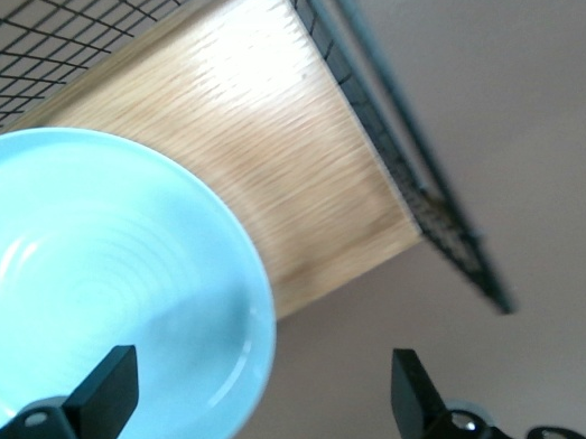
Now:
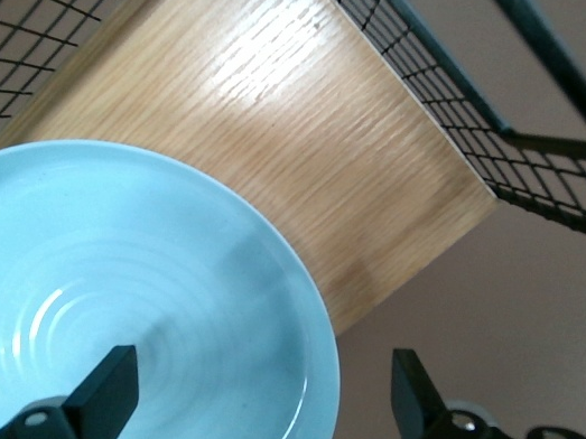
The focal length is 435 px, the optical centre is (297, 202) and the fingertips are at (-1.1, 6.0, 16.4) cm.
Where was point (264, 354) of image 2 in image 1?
[216, 323]
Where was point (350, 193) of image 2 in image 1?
[307, 209]
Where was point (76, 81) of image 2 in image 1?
[104, 80]
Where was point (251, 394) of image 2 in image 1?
[201, 356]
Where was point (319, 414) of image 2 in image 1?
[253, 377]
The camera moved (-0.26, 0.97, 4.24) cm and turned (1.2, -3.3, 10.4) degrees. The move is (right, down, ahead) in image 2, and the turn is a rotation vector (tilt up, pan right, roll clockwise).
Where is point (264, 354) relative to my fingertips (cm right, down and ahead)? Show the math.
Same point in image 1: (216, 323)
Lens distortion: small, but there's too little parallax to triangulate reliably
Depth ~ 17.6 cm
Right of the camera = (x - centre x) * depth / focal length = (264 - 297) * 17.6 / 435 = -1.3 cm
Down from the camera = (y - centre y) * depth / focal length = (354 - 202) * 17.6 / 435 = 6.1 cm
Offset = (right, down, depth) - fingertips = (-1.3, 6.1, 17.6) - (-1.1, 6.0, 16.4) = (-0.2, 0.1, 1.2) cm
Between the fingers? maybe
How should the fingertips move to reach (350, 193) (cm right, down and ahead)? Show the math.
Same point in image 1: (307, 209)
Lens distortion: small
Corrected for the turn = (307, 209) rotated by (-1.2, 3.3, -10.4) degrees = (334, 214)
Disparity in y = 214 - 193 = 21 px
Pixels from centre = 214 - 202 = 12 px
Depth = (focal length * move down - pixels from centre * move ahead) / disparity = (435 * 0.97 - 12 * 4.24) / 21 = (421.95 - 50.88) / 21 = 371.07 / 21 = 17.7 cm
Right of the camera = (x - centre x) * depth / focal length = (350 - 297) * 17.7 / 435 = 2.2 cm
Down from the camera = (y - centre y) * depth / focal length = (193 - 202) * 17.7 / 435 = -0.4 cm
Offset = (right, down, depth) - fingertips = (2.2, -0.4, 17.7) - (-1.1, 6.0, 16.4) = (3.3, -6.4, 1.3) cm
Between the fingers? no
